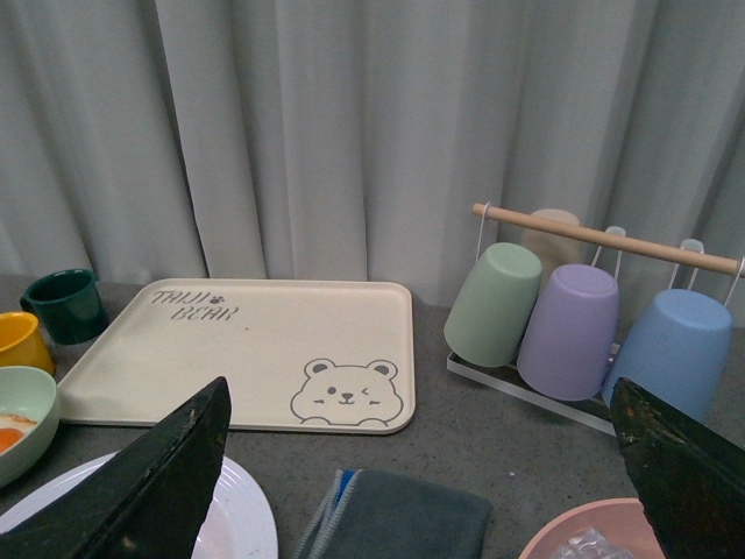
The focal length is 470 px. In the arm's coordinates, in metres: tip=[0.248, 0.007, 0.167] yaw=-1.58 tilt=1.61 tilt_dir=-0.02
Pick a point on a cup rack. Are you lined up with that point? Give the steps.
Cup rack: at (590, 412)
Spot straight below the gripper: below the image
Offset right in the image ≈ 0.199 m
Offset up in the image ≈ 0.263 m
Image right, in the arm's axes = (cos(yaw), sin(yaw)) = (cos(-1.58), sin(-1.58)) = (-0.009, -1.000)
Image up, in the arm's axes = (-sin(yaw), cos(yaw)) = (1.000, -0.009)
Move = offset right × image right + offset up × image up = 0.199 × (-0.009, -1.000) + 0.263 × (1.000, -0.009) = (0.261, -0.201) m
New position = tip + move = (0.248, 0.007) + (0.261, -0.201) = (0.509, -0.194) m
Length of the move = √(0.261² + (-0.201)²) = 0.329 m
Lined up (within 0.02 m)? 0.329 ≥ 0.02, so no
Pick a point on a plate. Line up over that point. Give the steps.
Plate: at (239, 530)
Spot straight below the gripper: below the image
Offset right in the image ≈ -0.114 m
Offset up in the image ≈ 0.139 m
Image right, in the arm's axes = (cos(yaw), sin(yaw)) = (cos(-1.58), sin(-1.58)) = (-0.009, -1.000)
Image up, in the arm's axes = (-sin(yaw), cos(yaw)) = (1.000, -0.009)
Move = offset right × image right + offset up × image up = -0.114 × (-0.009, -1.000) + 0.139 × (1.000, -0.009) = (0.140, 0.113) m
New position = tip + move = (0.248, 0.007) + (0.140, 0.113) = (0.388, 0.120) m
Length of the move = √(0.140² + 0.113²) = 0.180 m
Already lined up (within 0.02 m)? 0.180 ≥ 0.02, so no
